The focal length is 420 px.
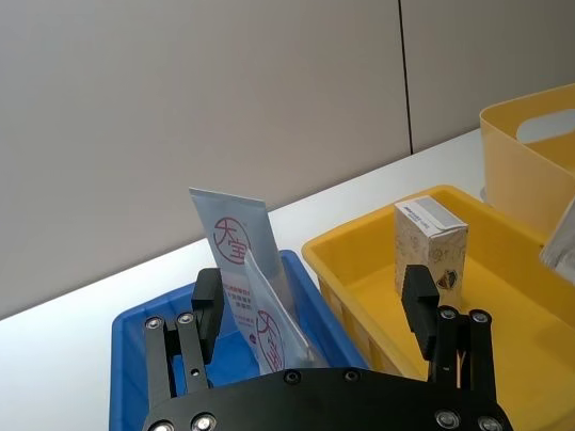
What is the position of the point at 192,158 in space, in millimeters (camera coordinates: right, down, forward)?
(-121, -73, 542)

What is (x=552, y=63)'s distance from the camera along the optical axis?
2.338 ft

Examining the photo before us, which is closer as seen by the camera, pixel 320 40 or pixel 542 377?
pixel 542 377

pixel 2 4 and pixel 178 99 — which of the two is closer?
pixel 2 4

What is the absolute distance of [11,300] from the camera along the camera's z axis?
533 millimetres

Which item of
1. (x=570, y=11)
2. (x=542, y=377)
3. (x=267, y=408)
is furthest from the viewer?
(x=570, y=11)

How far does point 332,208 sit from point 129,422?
1.251 feet

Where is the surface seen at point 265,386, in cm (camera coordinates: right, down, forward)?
(-0.6, 4.9, 11.9)

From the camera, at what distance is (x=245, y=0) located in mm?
478

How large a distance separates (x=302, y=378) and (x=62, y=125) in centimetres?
44.8

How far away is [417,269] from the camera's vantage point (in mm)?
175

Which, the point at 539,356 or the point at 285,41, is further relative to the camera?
the point at 285,41

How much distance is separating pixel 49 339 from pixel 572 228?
51.9cm

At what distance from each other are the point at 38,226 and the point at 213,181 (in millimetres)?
216

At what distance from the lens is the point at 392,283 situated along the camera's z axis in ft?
1.414

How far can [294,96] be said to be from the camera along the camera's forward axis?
55.7 centimetres

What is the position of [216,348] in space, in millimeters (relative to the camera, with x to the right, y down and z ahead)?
(-69, 128, 401)

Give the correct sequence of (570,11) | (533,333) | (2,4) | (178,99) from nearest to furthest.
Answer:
(533,333), (2,4), (178,99), (570,11)

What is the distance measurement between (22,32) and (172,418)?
17.33 inches

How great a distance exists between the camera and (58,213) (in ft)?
1.661

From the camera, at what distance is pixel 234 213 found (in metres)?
0.278

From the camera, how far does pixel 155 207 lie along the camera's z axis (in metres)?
0.552

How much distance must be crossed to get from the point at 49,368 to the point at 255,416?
0.422 meters
